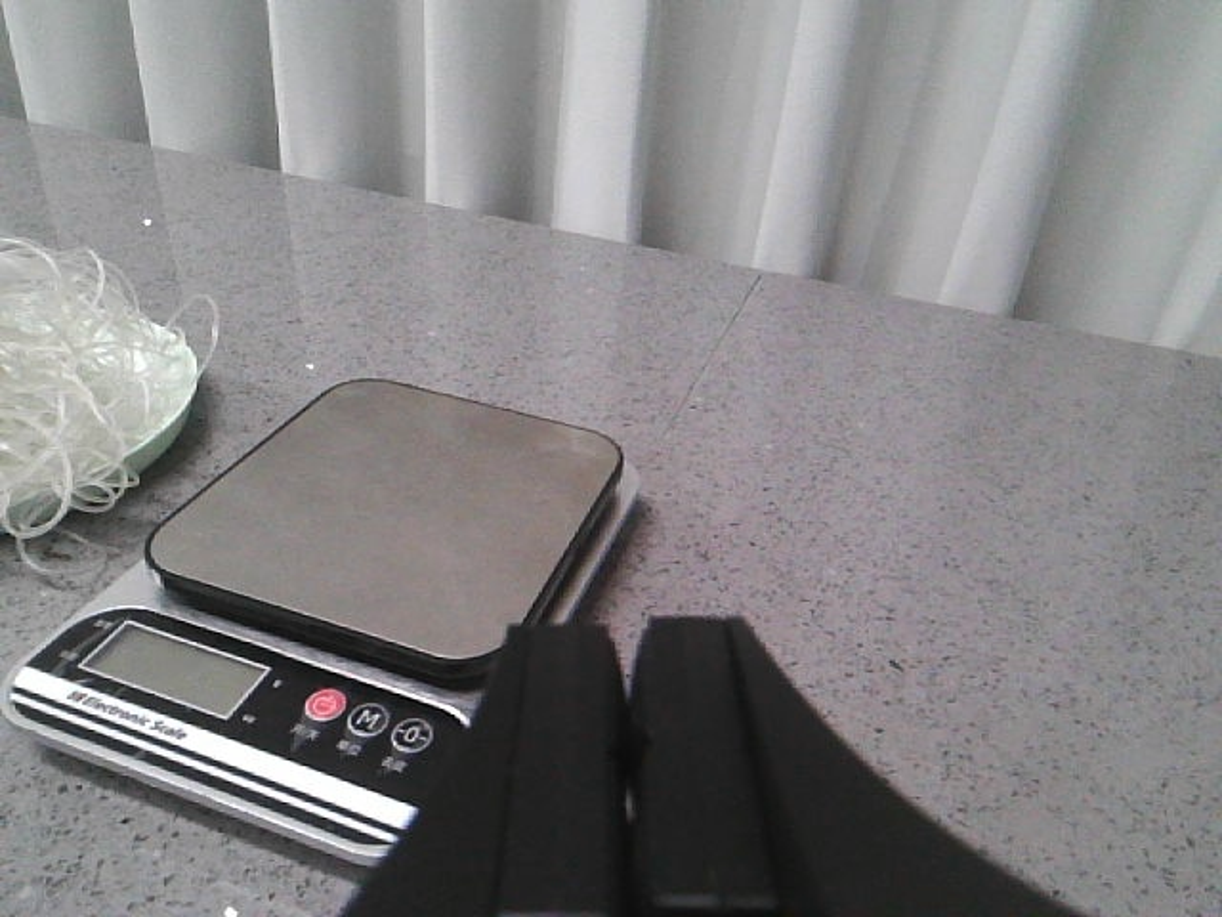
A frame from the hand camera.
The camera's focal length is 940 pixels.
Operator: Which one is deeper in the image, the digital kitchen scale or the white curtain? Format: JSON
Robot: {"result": "white curtain"}
